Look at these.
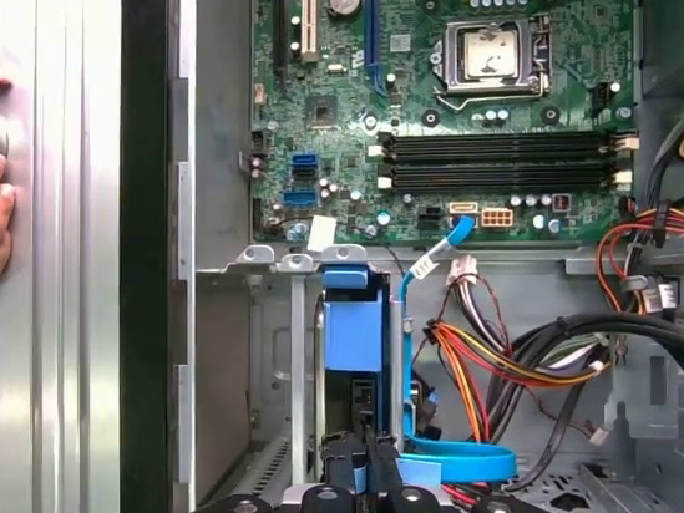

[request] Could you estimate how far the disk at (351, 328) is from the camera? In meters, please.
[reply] approx. 0.187 metres
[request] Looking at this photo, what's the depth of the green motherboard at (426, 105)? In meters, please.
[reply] approx. 0.329 metres
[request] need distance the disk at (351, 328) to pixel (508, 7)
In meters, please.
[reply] approx. 0.257 metres
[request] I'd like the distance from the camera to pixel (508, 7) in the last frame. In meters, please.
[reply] approx. 0.326 metres
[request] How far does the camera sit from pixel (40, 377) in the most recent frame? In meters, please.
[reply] approx. 0.367 metres
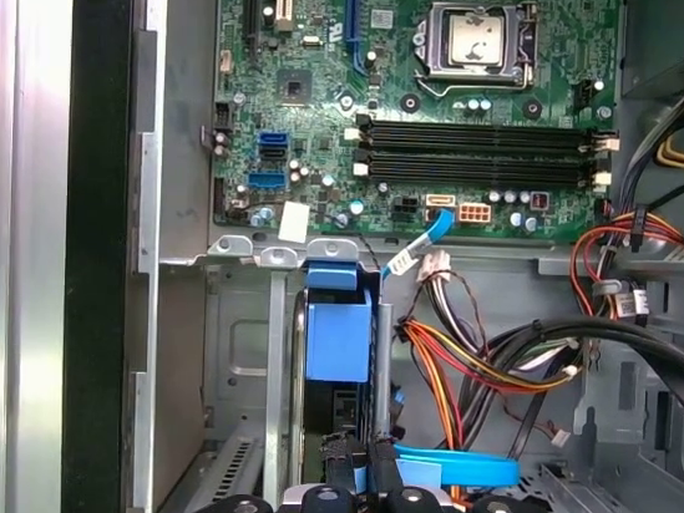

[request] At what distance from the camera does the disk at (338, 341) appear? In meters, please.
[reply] approx. 0.166 metres
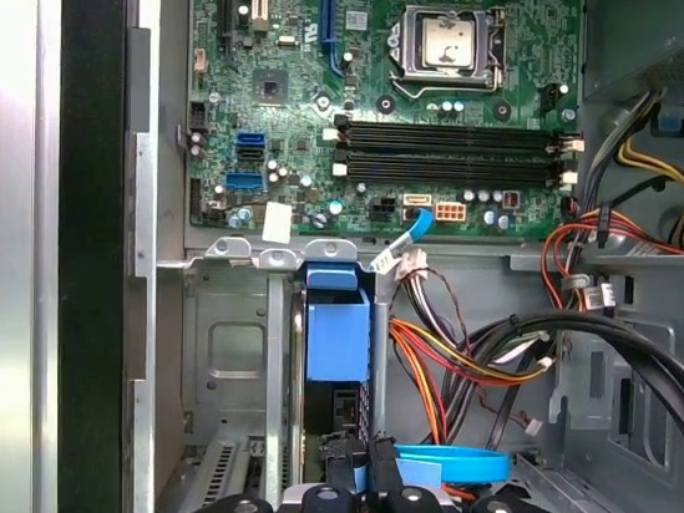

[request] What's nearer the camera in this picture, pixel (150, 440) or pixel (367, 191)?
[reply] pixel (150, 440)
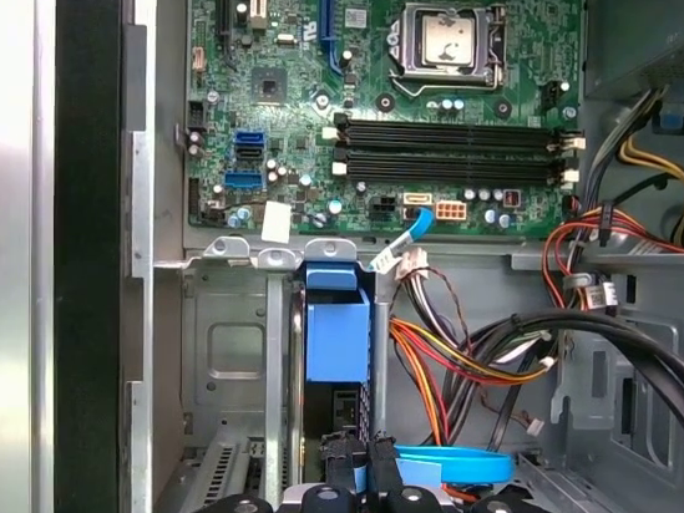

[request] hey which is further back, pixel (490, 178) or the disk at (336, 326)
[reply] pixel (490, 178)
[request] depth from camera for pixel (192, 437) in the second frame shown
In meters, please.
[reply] approx. 0.278 metres
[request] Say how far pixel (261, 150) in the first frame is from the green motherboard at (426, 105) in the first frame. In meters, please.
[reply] approx. 0.114 metres
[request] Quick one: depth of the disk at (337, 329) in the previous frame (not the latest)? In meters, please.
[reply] approx. 0.167 metres
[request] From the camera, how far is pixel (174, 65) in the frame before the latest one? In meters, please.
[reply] approx. 0.274 metres
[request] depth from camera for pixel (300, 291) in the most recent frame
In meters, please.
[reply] approx. 0.171 metres
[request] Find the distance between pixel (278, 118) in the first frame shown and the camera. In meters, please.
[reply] approx. 0.339 metres
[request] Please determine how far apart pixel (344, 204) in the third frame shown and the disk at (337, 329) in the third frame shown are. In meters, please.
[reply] approx. 0.153 metres
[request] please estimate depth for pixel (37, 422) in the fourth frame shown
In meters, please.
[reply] approx. 0.305 metres
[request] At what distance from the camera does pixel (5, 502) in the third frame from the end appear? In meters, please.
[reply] approx. 0.321 metres
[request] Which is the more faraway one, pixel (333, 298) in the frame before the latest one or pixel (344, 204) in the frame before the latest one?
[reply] pixel (344, 204) in the frame before the latest one
